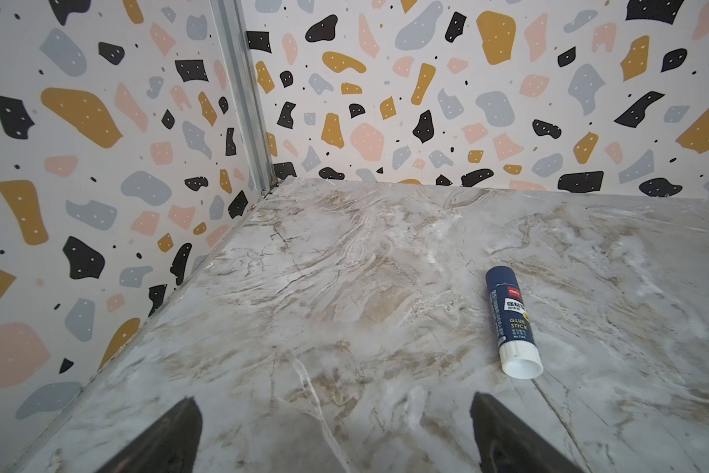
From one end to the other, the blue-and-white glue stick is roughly 0.09 m.
